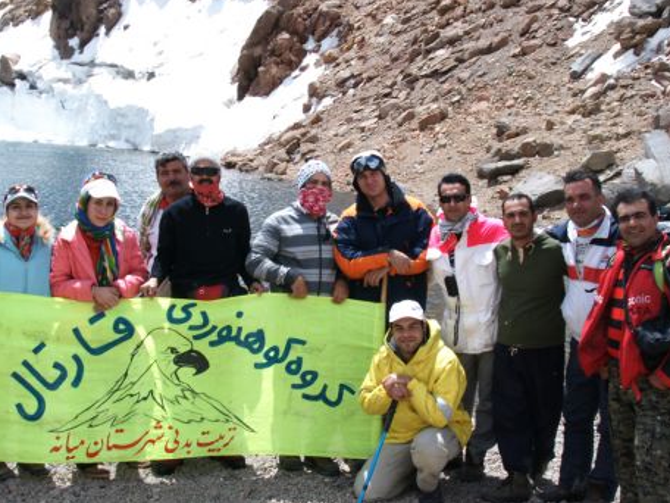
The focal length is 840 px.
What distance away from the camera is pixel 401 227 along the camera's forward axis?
5.92 m

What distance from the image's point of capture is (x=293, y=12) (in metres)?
42.6

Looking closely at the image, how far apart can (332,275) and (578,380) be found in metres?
1.88

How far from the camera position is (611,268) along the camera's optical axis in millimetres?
4826

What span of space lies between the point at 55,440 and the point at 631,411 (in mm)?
3793

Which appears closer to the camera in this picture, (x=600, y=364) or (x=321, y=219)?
(x=600, y=364)

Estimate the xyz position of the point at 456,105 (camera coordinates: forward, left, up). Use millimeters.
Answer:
(27852, -4008, 4860)

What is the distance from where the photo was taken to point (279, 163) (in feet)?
108

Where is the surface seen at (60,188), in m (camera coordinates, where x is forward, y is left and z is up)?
(29.88, 9.92, 2.27)

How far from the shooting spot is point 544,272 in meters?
5.49

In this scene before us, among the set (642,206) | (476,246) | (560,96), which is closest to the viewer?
(642,206)

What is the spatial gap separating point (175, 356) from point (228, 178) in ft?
85.5

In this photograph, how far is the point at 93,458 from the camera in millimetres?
5831

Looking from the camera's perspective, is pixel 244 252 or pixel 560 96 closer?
pixel 244 252

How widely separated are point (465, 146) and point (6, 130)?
39.3 meters

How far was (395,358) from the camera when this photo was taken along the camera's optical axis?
5.52 m

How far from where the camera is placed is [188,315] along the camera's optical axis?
6126 mm

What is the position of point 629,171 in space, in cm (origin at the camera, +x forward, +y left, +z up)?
(1778, -618, 169)

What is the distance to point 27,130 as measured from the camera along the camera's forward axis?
176 ft

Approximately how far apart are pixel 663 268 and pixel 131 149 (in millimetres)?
46422

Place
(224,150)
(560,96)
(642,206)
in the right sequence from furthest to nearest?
1. (224,150)
2. (560,96)
3. (642,206)

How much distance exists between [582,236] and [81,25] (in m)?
56.1

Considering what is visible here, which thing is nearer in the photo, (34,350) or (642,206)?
(642,206)
